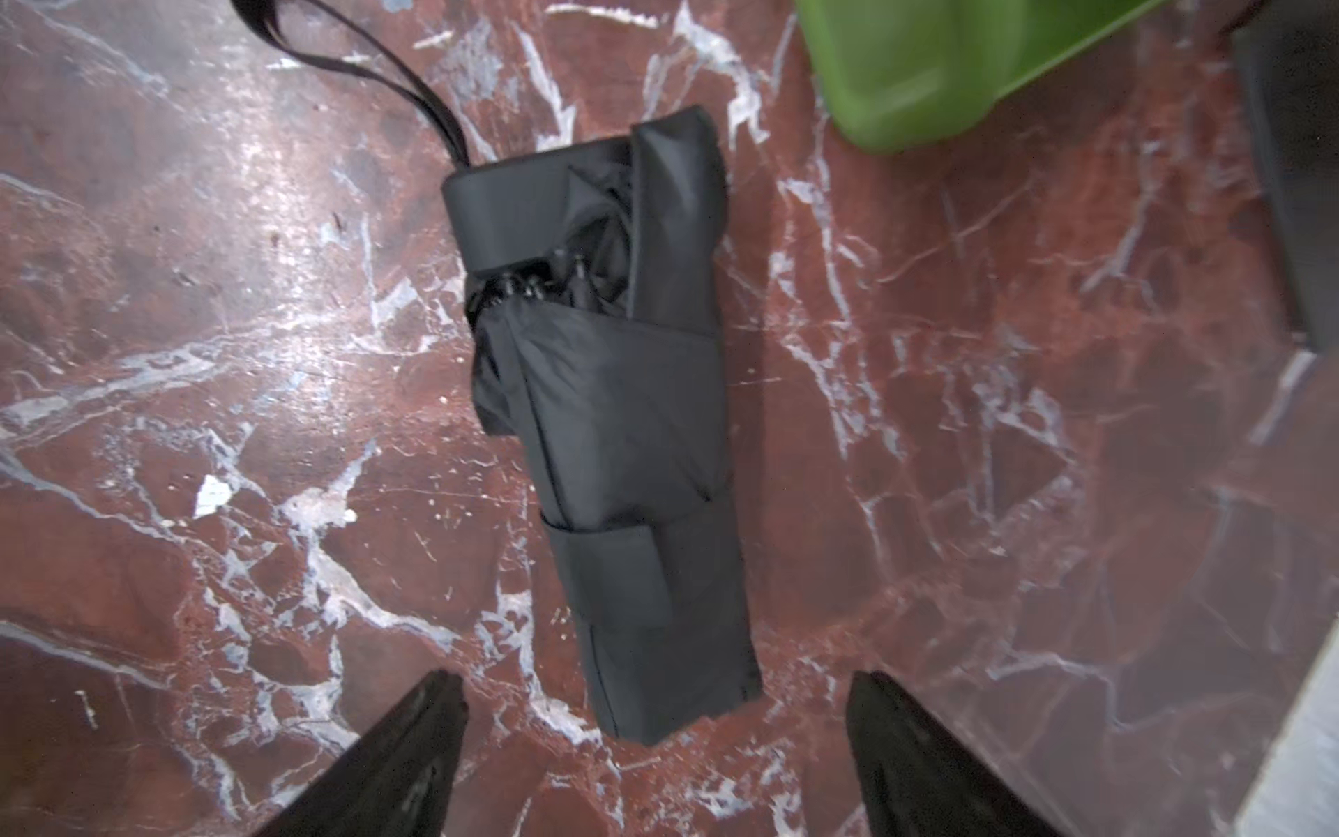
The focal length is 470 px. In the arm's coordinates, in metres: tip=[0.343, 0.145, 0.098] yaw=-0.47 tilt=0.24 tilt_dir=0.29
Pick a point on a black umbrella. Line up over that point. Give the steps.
Black umbrella: pixel (588, 228)
Going straight down, the gripper lands at: (633, 572)
Error right in the picture ≈ -0.009 m
Error up in the picture ≈ 0.085 m
Picture right, in the arm's axes = (cos(yaw), sin(yaw)) = (cos(-0.47), sin(-0.47)) = (0.892, -0.453)
Picture up, in the arm's axes = (-sin(yaw), cos(yaw)) = (0.453, 0.892)
Move = error right * picture right + error up * picture up = -0.009 * (0.892, -0.453) + 0.085 * (0.453, 0.892) = (0.030, 0.080) m
New position = tip + move = (0.343, 0.145) + (0.030, 0.080) = (0.373, 0.225) m
Distance to move = sqrt(0.030^2 + 0.080^2) = 0.085 m
Already lined up (within 0.02 m)? 0.085 >= 0.02, so no
